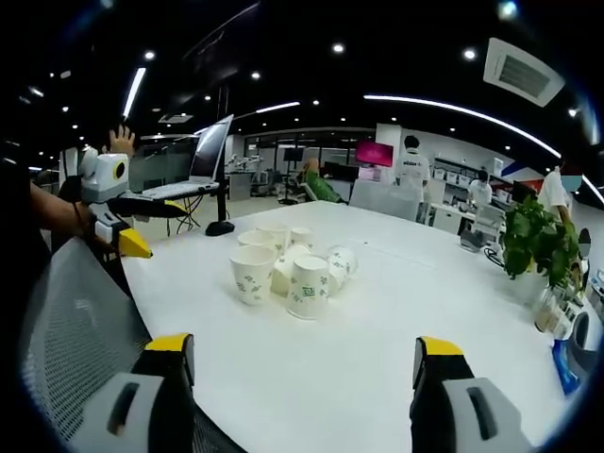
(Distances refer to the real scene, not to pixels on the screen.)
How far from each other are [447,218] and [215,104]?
5.044m

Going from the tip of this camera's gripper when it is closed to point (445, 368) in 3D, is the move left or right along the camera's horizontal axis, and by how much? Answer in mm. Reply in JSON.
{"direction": "right", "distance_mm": 51}

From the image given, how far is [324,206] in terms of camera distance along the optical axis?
1184 mm

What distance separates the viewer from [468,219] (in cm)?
208.9

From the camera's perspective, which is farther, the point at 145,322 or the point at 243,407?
the point at 145,322

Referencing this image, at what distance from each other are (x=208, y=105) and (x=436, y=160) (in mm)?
5516

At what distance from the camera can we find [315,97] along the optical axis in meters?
3.443

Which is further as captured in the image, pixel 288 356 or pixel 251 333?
pixel 251 333

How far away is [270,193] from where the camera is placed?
5084 millimetres

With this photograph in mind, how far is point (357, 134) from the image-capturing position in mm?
4594

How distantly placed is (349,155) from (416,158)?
311.0 centimetres

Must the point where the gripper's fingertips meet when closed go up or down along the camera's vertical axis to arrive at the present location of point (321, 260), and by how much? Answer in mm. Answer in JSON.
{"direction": "up", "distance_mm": 28}

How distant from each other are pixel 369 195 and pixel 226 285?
1101 mm

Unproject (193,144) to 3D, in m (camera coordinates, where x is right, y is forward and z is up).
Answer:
(-3.232, 4.767, 2.919)

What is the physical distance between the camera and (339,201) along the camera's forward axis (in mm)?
2303

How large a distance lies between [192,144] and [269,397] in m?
6.400

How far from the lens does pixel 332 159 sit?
194.59 inches

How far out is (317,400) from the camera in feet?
0.545

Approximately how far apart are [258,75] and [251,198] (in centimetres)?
310.5

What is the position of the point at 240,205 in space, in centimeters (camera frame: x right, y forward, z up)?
(-138.7, 422.6, 83.5)

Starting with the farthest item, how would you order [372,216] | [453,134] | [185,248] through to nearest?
[453,134] > [372,216] > [185,248]

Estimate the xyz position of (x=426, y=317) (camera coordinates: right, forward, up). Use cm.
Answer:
(22.9, 29.9, -13.9)

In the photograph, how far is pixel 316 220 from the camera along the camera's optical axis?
33.81 inches

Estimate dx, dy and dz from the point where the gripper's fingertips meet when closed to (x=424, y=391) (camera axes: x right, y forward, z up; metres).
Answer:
(0.039, -0.074, -0.006)

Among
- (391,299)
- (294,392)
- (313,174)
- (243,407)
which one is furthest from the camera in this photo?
(313,174)

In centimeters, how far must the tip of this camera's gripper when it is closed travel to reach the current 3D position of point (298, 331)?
16.1
